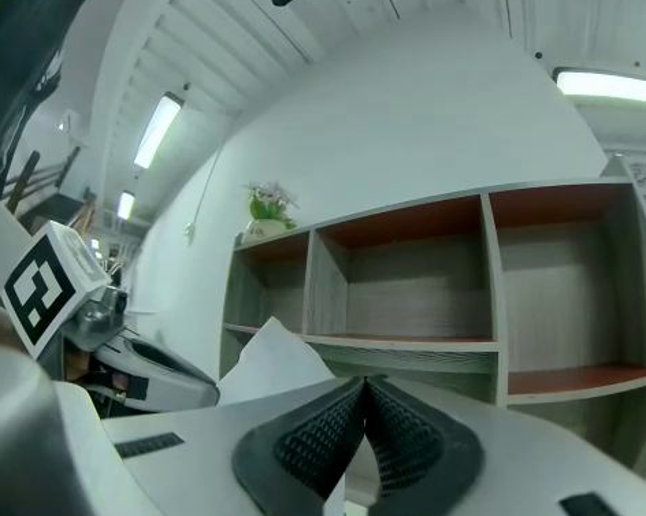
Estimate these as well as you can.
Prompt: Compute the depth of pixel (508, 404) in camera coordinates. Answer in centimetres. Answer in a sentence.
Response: Pixel (508, 404) has a depth from the camera of 14.1 cm.

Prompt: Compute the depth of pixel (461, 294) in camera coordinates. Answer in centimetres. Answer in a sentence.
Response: Pixel (461, 294) has a depth from the camera of 31.7 cm.

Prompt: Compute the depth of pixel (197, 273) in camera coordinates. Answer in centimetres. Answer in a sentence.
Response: Pixel (197, 273) has a depth from the camera of 112.8 cm.

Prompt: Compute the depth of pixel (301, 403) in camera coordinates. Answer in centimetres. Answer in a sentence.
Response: Pixel (301, 403) has a depth from the camera of 7.1 cm.

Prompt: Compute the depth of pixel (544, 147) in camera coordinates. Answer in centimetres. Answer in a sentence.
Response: Pixel (544, 147) has a depth from the camera of 26.9 cm.

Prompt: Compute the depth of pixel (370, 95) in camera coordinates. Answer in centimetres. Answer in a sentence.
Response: Pixel (370, 95) has a depth from the camera of 67.8 cm.

